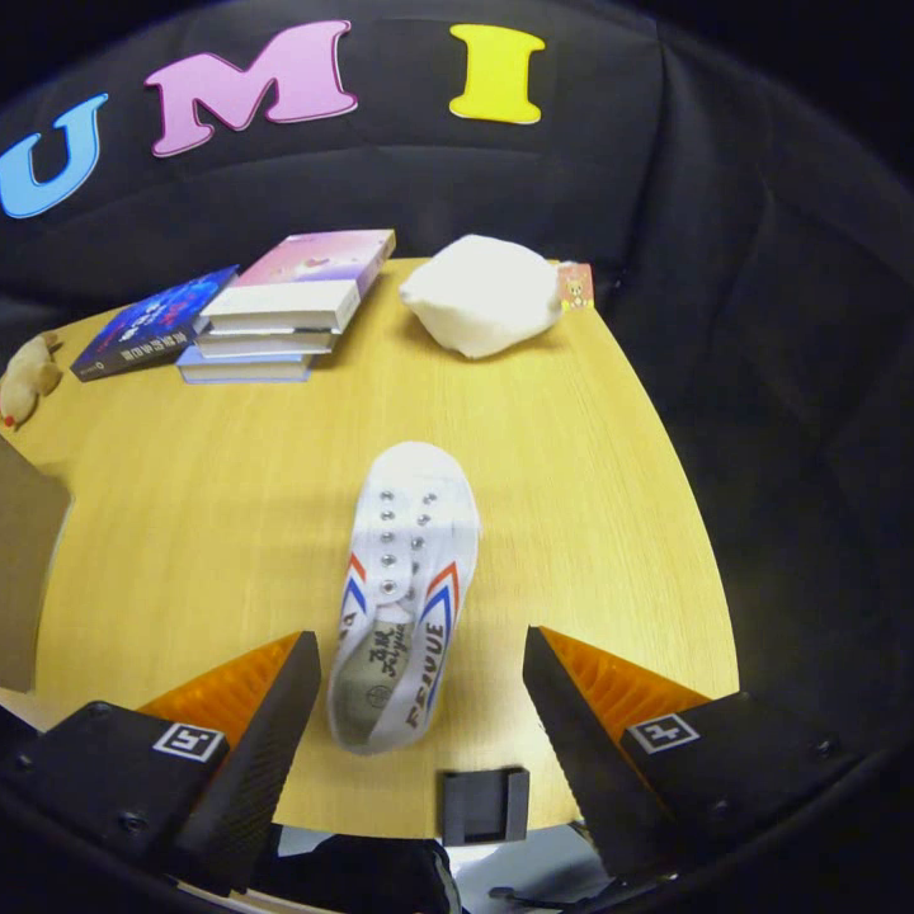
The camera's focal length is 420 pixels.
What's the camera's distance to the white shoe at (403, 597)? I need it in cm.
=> 22.8
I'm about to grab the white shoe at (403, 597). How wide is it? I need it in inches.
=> 2.7
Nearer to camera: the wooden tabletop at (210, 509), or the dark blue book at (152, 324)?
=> wooden tabletop
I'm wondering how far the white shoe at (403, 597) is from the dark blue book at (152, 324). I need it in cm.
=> 51.0
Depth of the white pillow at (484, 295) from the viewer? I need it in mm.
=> 363
